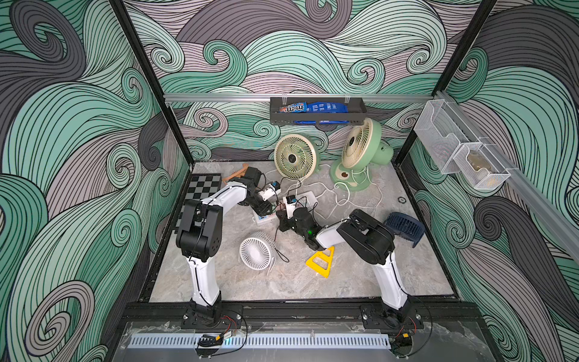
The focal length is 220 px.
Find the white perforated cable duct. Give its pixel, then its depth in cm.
(166, 341), 70.9 cm
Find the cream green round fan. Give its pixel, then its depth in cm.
(297, 157), 105.2 cm
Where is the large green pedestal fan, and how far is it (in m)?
(363, 148), 0.876 m
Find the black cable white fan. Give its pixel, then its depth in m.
(257, 252), 0.797 m
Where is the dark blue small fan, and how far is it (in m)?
(410, 228), 0.830 m
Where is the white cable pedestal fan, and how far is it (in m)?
(352, 173), 1.104 m
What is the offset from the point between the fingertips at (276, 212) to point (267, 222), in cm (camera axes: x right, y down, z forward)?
-4.1, 4.5, -0.5
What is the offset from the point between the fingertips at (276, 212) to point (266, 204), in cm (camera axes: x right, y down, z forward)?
-3.5, -4.6, -11.4
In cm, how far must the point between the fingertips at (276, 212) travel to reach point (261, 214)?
12.9
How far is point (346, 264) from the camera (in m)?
0.868
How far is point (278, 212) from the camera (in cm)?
95.3
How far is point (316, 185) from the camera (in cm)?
112.0
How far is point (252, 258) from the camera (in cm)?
81.0
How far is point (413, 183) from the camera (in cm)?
114.4
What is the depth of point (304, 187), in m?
1.121
